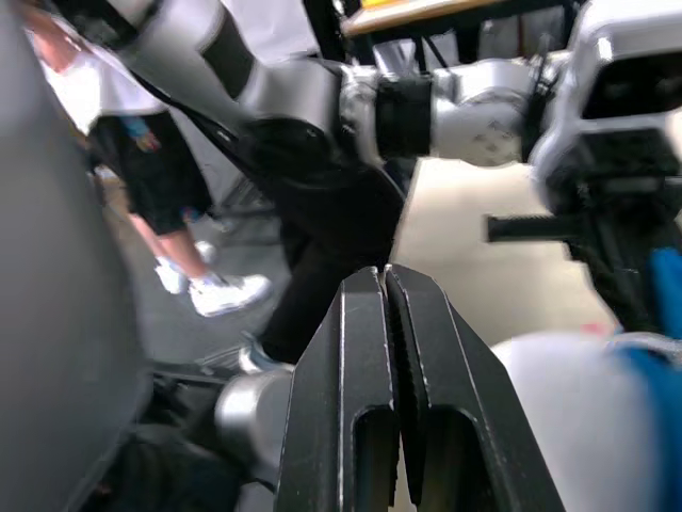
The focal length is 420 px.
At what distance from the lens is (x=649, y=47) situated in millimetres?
152

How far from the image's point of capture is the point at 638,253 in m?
0.16

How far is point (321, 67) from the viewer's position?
29.3 centimetres

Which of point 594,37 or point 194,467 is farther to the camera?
point 194,467

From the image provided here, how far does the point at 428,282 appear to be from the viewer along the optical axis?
0.269ft

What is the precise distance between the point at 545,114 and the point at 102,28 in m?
0.26

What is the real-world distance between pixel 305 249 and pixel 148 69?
0.69 m

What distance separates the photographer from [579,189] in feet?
0.62

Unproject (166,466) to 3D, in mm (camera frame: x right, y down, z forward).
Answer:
(-126, 154, 300)

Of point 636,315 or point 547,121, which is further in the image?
point 547,121

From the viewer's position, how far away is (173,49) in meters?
0.24

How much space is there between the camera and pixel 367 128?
0.29 meters

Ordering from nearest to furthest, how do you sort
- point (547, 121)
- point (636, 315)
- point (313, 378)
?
point (313, 378) < point (636, 315) < point (547, 121)

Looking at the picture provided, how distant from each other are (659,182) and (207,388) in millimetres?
359

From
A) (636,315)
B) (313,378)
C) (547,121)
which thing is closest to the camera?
(313,378)

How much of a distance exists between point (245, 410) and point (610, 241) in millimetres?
283

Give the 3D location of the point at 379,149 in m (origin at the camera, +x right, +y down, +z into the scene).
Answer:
(0.027, -0.074, 0.299)

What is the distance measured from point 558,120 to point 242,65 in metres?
0.20

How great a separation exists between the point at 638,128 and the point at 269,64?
0.769 ft

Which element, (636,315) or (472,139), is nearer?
(636,315)

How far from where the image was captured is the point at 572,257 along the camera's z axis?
0.21m

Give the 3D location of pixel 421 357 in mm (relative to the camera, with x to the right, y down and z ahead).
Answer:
(12, 16, 64)

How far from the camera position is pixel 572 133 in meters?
0.19
